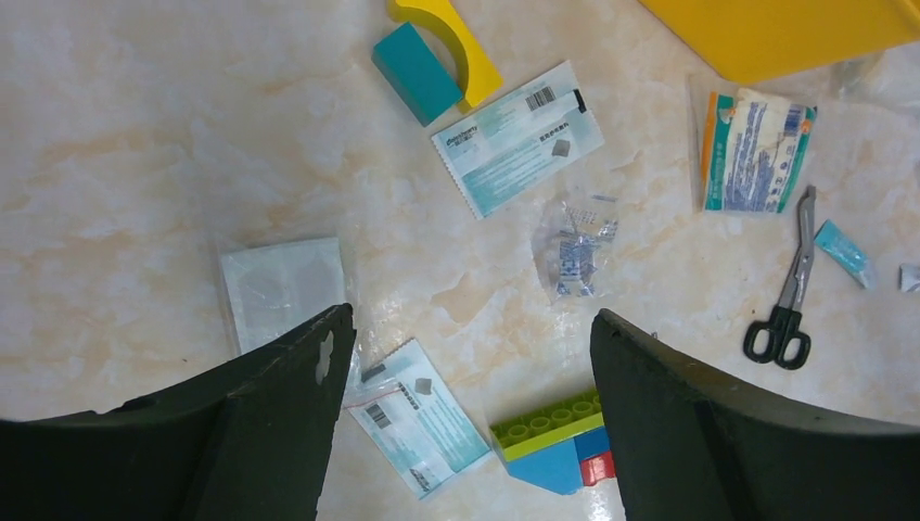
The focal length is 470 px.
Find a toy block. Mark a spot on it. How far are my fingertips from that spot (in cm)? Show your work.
Where the fingertips would meet: at (467, 321), depth ≈ 14.9 cm
Toy block: at (410, 67), depth ≈ 25.8 cm
Ahead = object depth - fingertip depth = 25.8 - 14.9 = 10.9 cm
Right of the fingertips ≈ -3.1 cm
Down from the fingertips ≈ -12.5 cm
Straight-line distance = √(ahead² + right² + down²) = √(10.9² + (-3.1)² + (-12.5)²) = 16.9 cm
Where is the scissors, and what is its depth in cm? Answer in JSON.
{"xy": [780, 328], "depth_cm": 37.0}
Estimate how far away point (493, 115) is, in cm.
29.4
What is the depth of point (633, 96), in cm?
31.9
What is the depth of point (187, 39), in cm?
25.1
